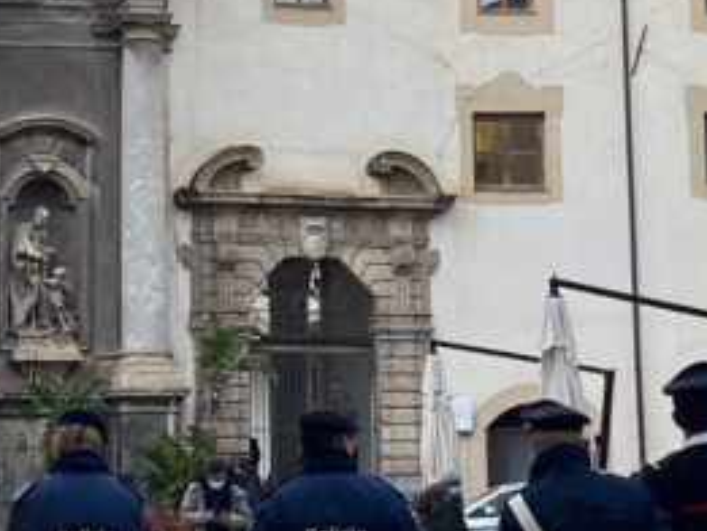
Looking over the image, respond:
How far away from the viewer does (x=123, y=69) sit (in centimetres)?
3404

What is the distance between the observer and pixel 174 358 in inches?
1318

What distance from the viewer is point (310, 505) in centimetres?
676

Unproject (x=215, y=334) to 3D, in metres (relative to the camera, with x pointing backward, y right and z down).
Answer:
(-33.46, -2.22, 1.11)

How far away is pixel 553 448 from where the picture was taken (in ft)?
23.0

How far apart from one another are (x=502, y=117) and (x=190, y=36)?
217 inches

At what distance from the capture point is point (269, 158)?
3489 cm

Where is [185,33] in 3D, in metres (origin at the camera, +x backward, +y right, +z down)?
(-34.82, -2.81, -3.86)

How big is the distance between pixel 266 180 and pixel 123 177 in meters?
2.52

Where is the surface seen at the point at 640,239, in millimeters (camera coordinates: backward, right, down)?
(-35884, 4793, -422)

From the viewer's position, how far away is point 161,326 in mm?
33563

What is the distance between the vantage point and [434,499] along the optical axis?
2137 cm

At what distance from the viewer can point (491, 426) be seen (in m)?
34.8

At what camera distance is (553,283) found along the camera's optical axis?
19554 mm
